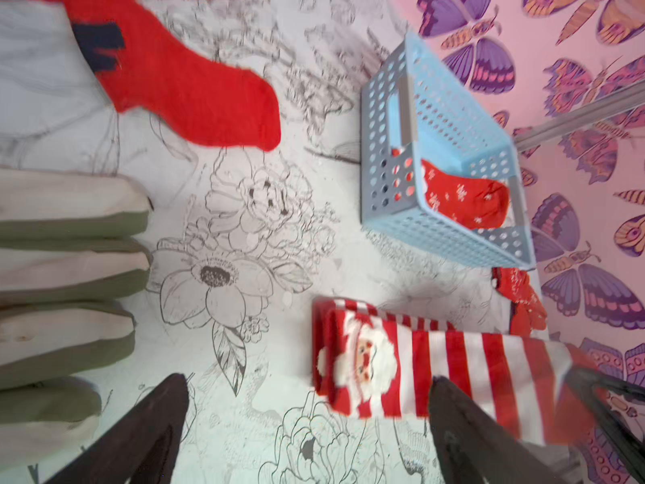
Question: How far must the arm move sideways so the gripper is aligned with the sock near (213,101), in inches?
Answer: left: 3.2 inches

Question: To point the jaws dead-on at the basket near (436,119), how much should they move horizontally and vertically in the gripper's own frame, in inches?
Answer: right: 7.6 inches and up: 2.0 inches

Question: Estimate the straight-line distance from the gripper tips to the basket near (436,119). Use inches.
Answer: 16.9 inches

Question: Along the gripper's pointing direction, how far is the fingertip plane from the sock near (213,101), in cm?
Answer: 19.1 centimetres

